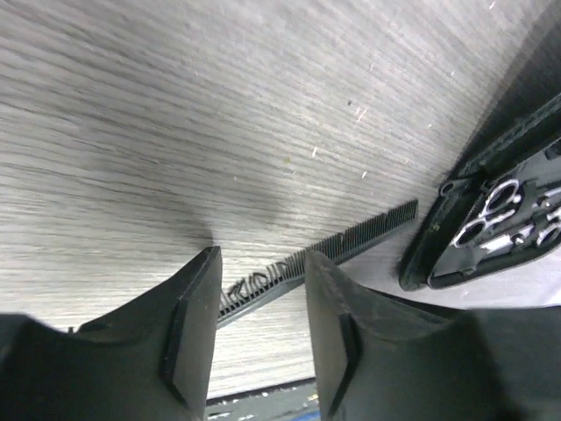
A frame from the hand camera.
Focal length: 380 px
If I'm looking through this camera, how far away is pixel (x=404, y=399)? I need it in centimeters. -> 5.0 cm
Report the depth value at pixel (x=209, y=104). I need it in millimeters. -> 112 mm
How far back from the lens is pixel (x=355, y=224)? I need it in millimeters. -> 192 mm
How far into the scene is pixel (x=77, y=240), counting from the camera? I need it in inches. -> 4.7 in
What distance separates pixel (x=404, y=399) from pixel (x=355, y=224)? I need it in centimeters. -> 14.4 cm
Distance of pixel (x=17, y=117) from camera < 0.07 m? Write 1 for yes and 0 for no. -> 0
